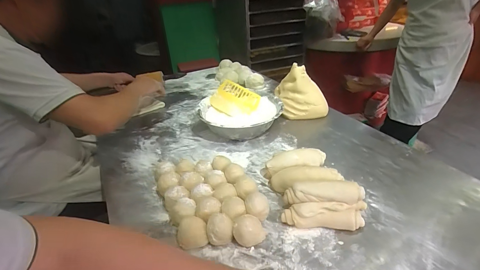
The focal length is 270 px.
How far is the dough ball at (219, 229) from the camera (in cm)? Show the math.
Edge pixels: (219, 212), (219, 245)
Real span ≈ 6.3 cm
Span in pixels = 245 − 212 = 33 px
Depth = focal length × real span / span in pixels = 270 × 6.3 / 33 = 51.5 cm
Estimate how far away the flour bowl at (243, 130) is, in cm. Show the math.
Edge pixels: (198, 116), (283, 105)
Real span ≈ 28.2 cm
Span in pixels = √((283 − 198)² + (116 − 105)²) = 86 px
Depth = focal length × real span / span in pixels = 270 × 28.2 / 86 = 88.5 cm
